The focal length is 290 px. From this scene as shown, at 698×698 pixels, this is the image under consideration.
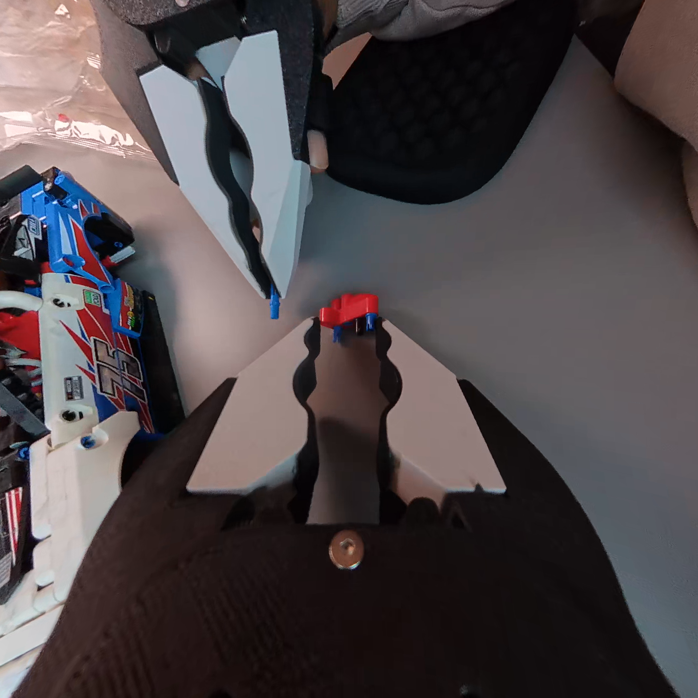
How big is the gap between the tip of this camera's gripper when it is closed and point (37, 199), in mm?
207

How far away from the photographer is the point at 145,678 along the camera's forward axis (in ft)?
0.12

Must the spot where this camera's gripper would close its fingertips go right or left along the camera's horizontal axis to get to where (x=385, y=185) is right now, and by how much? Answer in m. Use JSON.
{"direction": "right", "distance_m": 0.022}

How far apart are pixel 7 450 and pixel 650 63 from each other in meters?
0.33

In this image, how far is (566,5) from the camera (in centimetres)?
17.6

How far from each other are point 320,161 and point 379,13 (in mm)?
119

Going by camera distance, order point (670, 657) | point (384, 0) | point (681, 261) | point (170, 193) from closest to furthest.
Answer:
point (670, 657)
point (681, 261)
point (384, 0)
point (170, 193)

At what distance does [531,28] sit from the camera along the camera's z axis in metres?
0.17

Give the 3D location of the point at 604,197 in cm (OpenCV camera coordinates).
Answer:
(13.5, -8.0, 15.5)

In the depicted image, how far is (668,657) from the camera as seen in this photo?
0.327 feet

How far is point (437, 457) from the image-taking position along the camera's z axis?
0.07 meters

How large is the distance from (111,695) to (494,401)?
0.461 ft

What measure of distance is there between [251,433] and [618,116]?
25.4 centimetres

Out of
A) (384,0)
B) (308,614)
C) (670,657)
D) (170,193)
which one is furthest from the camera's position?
(170,193)

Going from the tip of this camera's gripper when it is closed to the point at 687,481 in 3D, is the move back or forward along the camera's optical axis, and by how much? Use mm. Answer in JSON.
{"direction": "back", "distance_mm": 40}

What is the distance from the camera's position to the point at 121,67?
0.12 meters

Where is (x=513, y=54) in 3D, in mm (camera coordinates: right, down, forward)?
(96, -172, 171)

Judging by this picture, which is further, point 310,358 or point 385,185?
point 385,185

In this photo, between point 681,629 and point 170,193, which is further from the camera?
point 170,193

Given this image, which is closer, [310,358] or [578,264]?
[310,358]

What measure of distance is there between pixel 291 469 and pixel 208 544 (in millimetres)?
21

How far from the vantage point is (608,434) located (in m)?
0.12

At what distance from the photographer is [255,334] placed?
0.570ft

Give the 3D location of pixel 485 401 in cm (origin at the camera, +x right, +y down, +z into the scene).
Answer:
(4.0, 1.5, 8.7)

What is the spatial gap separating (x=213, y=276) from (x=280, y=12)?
0.433 ft

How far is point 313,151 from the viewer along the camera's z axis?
0.13 metres

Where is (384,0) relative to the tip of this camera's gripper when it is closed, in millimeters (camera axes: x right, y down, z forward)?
(20, -183, 13)
